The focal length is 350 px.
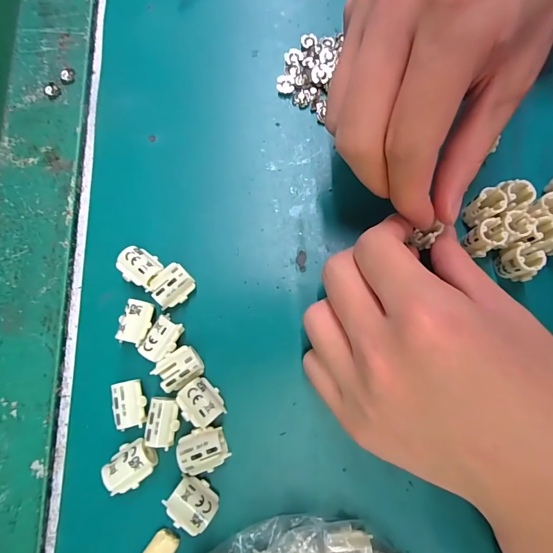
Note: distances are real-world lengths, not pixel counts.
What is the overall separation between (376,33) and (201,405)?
6.81 inches

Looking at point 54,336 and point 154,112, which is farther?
point 154,112

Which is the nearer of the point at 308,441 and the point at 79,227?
the point at 308,441

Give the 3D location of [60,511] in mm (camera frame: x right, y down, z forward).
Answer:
(-106, 115, 172)

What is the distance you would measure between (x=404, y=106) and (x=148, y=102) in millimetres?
162

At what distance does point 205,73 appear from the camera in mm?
227

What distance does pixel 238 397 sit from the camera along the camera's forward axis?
0.184m

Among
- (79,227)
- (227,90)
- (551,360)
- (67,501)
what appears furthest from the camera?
(227,90)

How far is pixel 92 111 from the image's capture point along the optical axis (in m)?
0.219

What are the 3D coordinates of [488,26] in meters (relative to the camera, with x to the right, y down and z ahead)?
(0.068, -0.080, 0.112)

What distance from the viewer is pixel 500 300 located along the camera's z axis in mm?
153

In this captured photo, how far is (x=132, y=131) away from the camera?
216 mm

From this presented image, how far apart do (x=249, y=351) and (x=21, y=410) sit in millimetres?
121

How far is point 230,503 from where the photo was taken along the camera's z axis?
17.2 cm

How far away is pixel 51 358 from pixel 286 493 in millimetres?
141

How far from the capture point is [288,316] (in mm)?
196

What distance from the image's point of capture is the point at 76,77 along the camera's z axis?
0.222m

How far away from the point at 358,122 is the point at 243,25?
0.487ft

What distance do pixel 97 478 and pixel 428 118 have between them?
0.719 feet

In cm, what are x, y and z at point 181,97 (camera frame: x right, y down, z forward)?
(-6.0, -11.4, 22.3)

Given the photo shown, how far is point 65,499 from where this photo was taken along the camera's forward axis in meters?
0.173

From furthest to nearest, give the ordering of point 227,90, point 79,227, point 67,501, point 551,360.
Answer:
point 227,90
point 79,227
point 67,501
point 551,360
